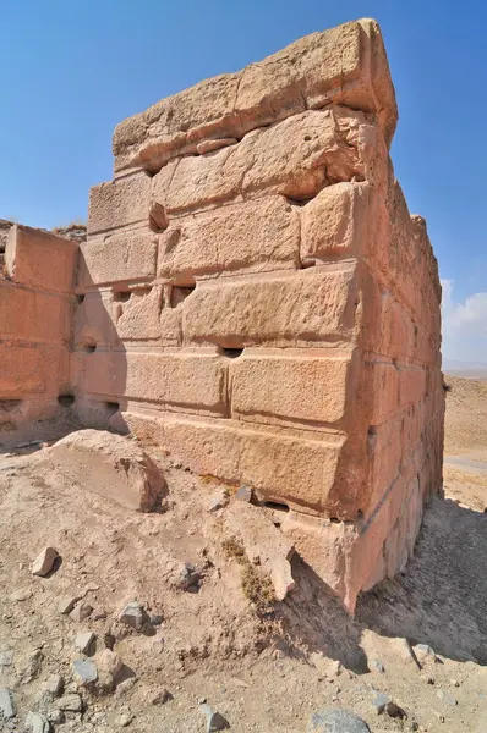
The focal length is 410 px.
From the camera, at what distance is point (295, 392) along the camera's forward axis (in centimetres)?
243

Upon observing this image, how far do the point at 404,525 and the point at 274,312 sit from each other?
250 cm

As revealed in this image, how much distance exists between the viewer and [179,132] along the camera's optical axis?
324 centimetres

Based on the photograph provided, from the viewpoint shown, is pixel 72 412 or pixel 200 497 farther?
pixel 72 412

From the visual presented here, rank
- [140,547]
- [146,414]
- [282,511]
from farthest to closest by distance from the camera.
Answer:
[146,414] > [282,511] > [140,547]

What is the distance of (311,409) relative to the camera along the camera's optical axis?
2373mm

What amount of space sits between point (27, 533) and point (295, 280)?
2028 millimetres

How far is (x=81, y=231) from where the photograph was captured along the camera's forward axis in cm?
470

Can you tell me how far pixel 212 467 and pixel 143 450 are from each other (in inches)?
20.6

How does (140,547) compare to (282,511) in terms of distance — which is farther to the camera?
(282,511)

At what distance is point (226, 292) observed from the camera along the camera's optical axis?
2799mm

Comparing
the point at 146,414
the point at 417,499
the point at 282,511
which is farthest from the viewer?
the point at 417,499

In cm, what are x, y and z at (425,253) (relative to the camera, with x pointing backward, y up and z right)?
(-493, 136, 219)

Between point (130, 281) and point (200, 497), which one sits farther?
point (130, 281)

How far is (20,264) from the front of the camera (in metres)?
3.51

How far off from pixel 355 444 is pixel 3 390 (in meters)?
2.89

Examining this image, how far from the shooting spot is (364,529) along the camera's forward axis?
2389 millimetres

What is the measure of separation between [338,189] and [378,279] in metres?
0.63

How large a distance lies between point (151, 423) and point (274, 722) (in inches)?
81.2

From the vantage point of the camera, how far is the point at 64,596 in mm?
1795

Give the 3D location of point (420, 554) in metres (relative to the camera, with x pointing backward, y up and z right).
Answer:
(-4.13, -1.90, 1.79)

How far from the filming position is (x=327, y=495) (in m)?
2.31

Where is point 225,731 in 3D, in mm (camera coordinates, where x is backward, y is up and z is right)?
(-1436, -1281, -62)
